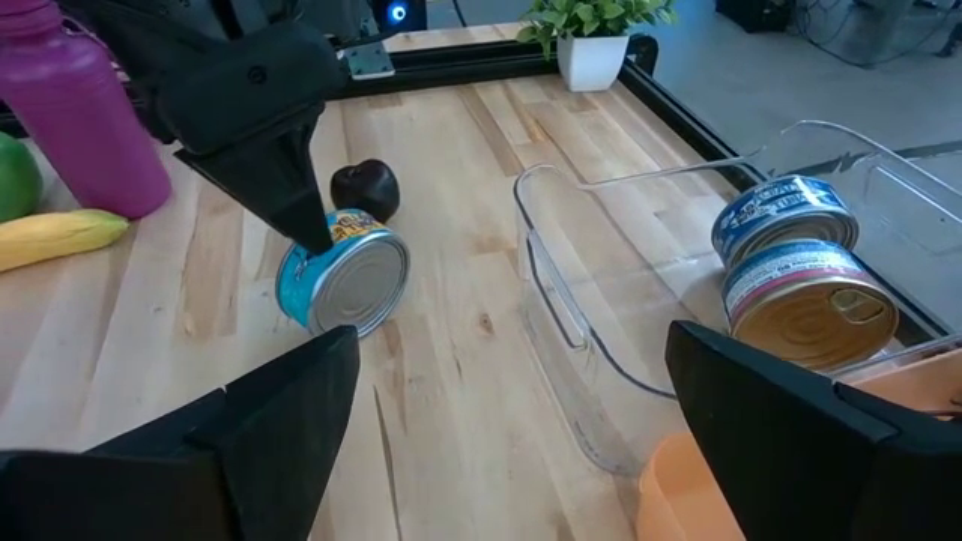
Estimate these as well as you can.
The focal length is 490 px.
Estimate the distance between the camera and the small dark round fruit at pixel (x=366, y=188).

0.385 meters

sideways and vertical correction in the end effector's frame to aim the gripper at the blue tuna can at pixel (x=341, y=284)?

0.092 meters to the left and 0.057 meters down

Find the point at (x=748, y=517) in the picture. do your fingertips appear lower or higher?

Higher

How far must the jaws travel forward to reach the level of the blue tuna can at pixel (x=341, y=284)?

0.173 meters

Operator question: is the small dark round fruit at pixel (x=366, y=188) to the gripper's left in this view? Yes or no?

Yes

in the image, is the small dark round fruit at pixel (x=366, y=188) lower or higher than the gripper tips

Higher

